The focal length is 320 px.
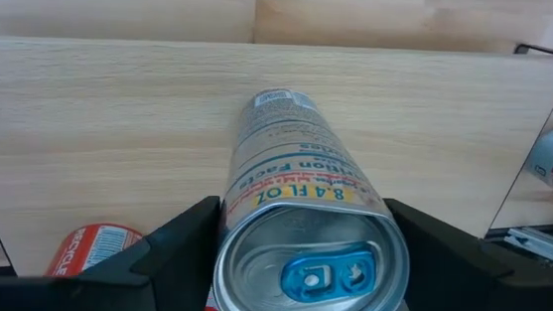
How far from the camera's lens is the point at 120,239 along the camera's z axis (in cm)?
21.0

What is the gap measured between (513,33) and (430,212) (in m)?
0.160

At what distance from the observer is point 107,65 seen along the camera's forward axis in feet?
0.580

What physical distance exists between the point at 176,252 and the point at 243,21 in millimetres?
190

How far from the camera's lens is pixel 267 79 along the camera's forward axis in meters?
0.197

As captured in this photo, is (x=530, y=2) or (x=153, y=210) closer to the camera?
(x=153, y=210)

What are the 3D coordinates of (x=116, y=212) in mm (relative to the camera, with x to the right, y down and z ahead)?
(-112, 40, 223)

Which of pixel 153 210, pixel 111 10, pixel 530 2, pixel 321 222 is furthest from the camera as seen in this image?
pixel 530 2

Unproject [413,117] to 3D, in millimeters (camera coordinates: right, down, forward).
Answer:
(97, -27, 228)

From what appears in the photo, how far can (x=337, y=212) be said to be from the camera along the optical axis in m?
0.079

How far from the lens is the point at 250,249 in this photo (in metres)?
0.079

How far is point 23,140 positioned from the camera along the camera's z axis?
0.616ft

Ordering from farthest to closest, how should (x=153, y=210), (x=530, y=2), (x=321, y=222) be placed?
(x=530, y=2) > (x=153, y=210) > (x=321, y=222)

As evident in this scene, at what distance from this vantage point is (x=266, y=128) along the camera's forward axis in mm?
123

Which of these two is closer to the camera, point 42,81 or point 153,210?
point 42,81

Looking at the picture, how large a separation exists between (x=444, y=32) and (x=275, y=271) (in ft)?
0.807

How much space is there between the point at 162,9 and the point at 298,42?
0.095m

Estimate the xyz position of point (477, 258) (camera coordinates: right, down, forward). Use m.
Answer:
(0.041, 0.021, 0.066)

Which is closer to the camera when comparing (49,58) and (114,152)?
(49,58)

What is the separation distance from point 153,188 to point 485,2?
280 millimetres

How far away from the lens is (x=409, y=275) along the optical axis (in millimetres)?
86

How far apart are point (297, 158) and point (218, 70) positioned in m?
0.116

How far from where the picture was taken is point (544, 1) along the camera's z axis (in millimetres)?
250
